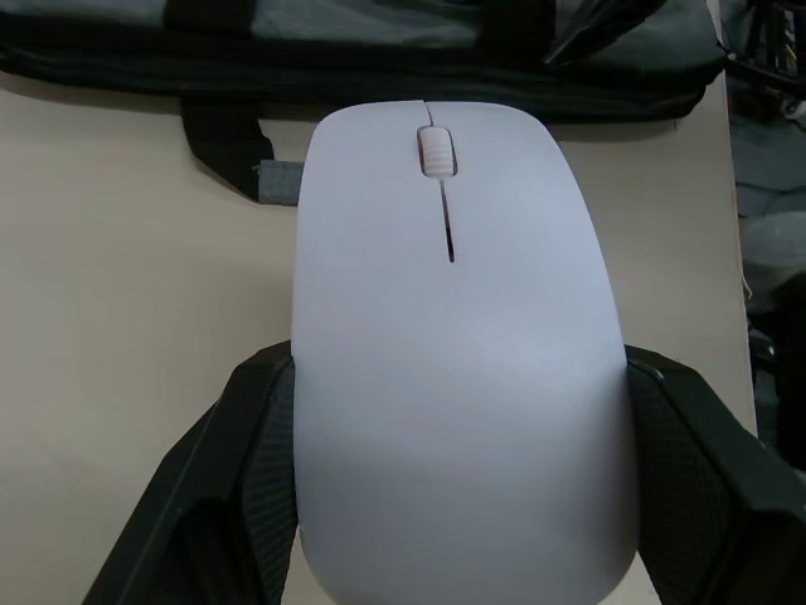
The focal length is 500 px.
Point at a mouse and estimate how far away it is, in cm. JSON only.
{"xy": [466, 454], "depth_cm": 7.6}
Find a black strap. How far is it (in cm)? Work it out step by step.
Location: (228, 141)
Edges: (190, 147), (272, 153)
Size in the image = √((272 - 190)² + (153 - 147)²) = 82 px
True size ≈ 3.6 cm
Distance from the camera = focal length × true size / size in the image = 500 × 3.6 / 82 = 22.0 cm
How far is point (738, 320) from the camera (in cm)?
19.9
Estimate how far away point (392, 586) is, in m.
0.076
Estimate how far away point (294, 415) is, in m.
0.080
